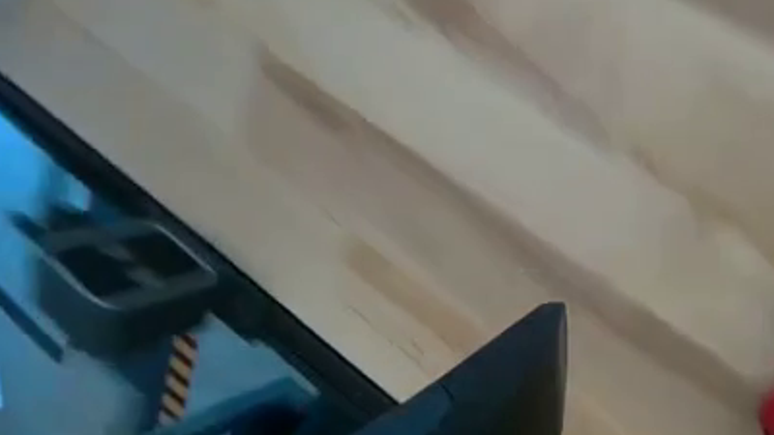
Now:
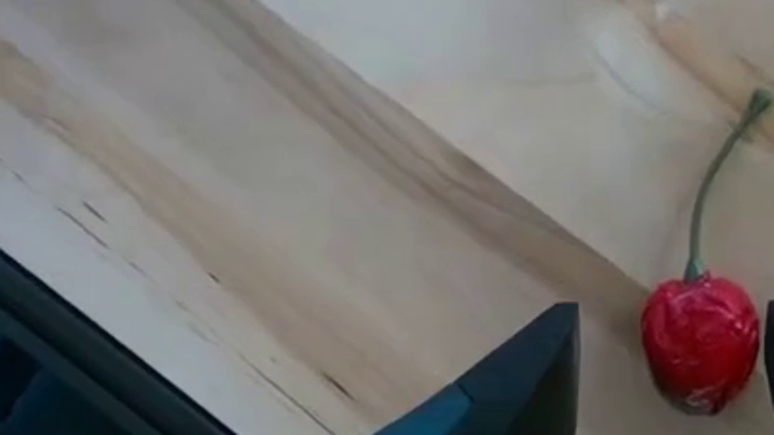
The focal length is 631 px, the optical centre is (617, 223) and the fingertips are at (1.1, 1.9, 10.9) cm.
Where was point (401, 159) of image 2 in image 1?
[603, 310]
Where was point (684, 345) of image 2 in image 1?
out of view
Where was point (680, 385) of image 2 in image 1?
out of view
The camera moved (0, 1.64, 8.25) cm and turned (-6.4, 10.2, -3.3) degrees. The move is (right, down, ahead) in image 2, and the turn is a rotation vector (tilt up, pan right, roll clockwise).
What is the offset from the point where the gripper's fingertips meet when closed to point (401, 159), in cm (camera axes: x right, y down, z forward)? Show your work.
Match in image 1: (603, 310)
Lens distortion: small
With the camera's turn undone = (603, 310) rotated by (6.4, -10.2, 3.3) degrees = (486, 236)
Shift in x = 486 − 401 = 85 px
Pixels from centre = 486 − 617 = -131 px
Depth = (focal length × move right − pixels from centre × move ahead) / shift = (631 × 0 − (-131) × 8.25) / 85 = (0 − (-1080.75)) / 85 = 1080.75 / 85 = 12.7 cm
Right of the camera = (x − centre x) × depth / focal length = (401 − 617) × 12.7 / 631 = -4.3 cm
Down from the camera = (y − centre y) × depth / focal length = (159 − 223) × 12.7 / 631 = -1.3 cm
Offset = (right, down, depth) − fingertips = (-4.3, -1.3, 12.7) − (1.1, 1.9, 10.9) = (-5.4, -3.2, 1.8) cm
Would closing now pinch that exact spot? no
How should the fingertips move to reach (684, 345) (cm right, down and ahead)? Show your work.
Match in image 1: out of view, so can't triangulate
Depth by eye ≈ 10.6 cm
Right of the camera = (x − centre x) × depth / focal length = (684 − 617) × 10.6 / 631 = 1.1 cm
Down from the camera = (y − centre y) × depth / focal length = (345 − 223) × 10.6 / 631 = 2.0 cm
Offset = (right, down, depth) − fingertips = (1.1, 2.0, 10.6) − (1.1, 1.9, 10.9) = (0.0, 0.1, -0.3) cm
Would closing now pinch that exact spot? yes
